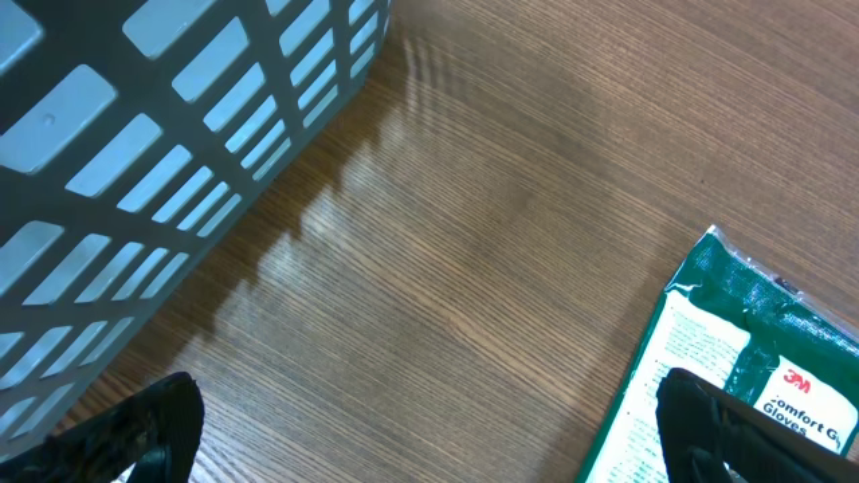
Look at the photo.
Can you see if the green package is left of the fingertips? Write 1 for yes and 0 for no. 0
